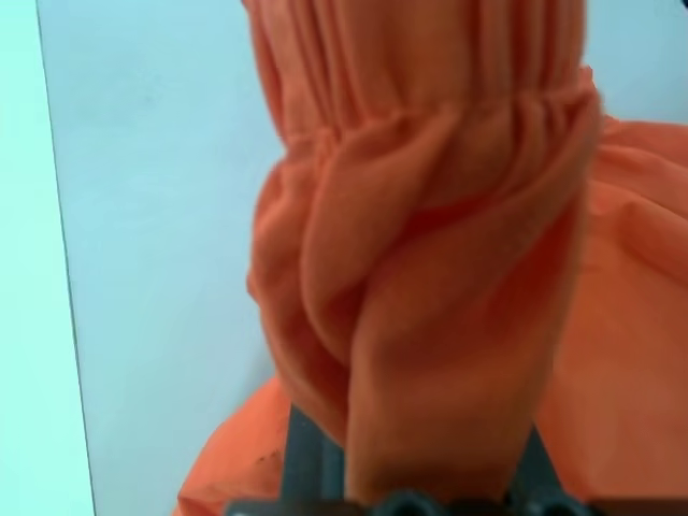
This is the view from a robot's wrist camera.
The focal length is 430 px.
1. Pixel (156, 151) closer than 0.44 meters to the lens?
yes
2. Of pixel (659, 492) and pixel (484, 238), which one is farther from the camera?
pixel (659, 492)
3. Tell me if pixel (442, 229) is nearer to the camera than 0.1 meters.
yes
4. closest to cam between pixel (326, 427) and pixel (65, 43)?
pixel (326, 427)
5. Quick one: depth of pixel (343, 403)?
about 0.069 meters
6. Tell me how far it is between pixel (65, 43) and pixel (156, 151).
about 0.138 meters
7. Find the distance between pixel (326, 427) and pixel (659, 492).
about 0.119 meters
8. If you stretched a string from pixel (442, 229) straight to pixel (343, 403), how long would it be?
about 0.032 meters
